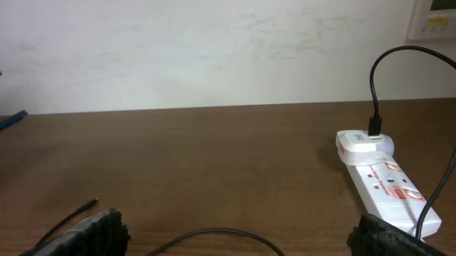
(1) Quick one: is the white adapter located at [394, 201] leftward of the tool tip?
Solution: nope
(2) Report the depth value at the white adapter located at [394, 201]. In cm, please.
Solution: ~28.9 cm
